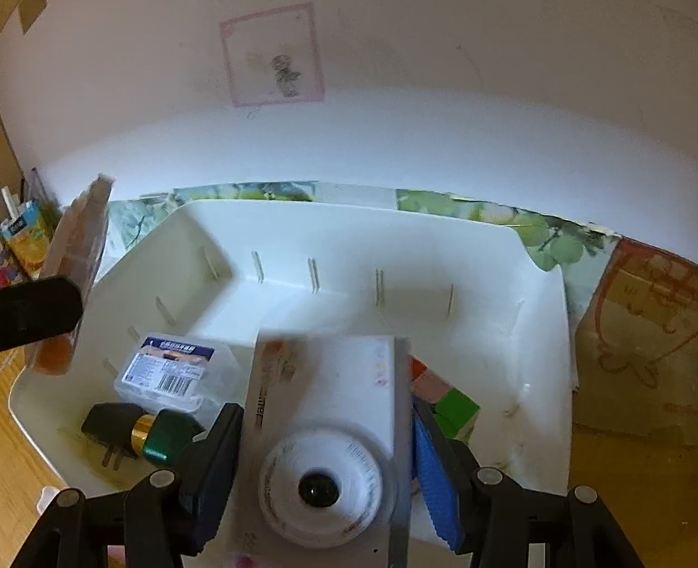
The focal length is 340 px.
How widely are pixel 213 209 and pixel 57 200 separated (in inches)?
13.71

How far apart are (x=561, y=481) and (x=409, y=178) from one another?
0.187 meters

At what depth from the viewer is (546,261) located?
0.203 m

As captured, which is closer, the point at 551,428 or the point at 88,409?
the point at 551,428

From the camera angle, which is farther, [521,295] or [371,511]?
[521,295]

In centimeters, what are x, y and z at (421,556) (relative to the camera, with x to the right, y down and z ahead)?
(4.2, 14.2, 13.7)

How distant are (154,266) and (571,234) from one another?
1.049 feet

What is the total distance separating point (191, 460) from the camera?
0.244ft

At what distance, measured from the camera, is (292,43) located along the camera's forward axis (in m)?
0.175

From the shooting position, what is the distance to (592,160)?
15.6 cm

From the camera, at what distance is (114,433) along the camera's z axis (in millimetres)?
178

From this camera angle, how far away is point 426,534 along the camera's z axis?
5.74 inches

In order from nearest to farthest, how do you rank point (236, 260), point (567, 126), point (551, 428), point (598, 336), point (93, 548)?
point (93, 548) < point (551, 428) < point (567, 126) < point (598, 336) < point (236, 260)

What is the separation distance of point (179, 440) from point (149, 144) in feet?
0.845

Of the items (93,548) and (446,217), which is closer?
(93,548)

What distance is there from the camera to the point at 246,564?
0.073 meters

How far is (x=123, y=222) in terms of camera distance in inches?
13.81

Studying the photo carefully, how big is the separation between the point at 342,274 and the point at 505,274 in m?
0.128

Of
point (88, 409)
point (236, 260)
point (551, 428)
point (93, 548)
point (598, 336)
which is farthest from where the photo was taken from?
point (236, 260)

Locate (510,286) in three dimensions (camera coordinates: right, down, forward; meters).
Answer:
(0.115, 0.000, 0.225)

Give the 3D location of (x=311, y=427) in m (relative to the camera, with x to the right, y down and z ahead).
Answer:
(-0.011, 0.042, 0.094)

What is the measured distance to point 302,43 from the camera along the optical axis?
0.174m

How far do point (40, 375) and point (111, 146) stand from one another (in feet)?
0.792
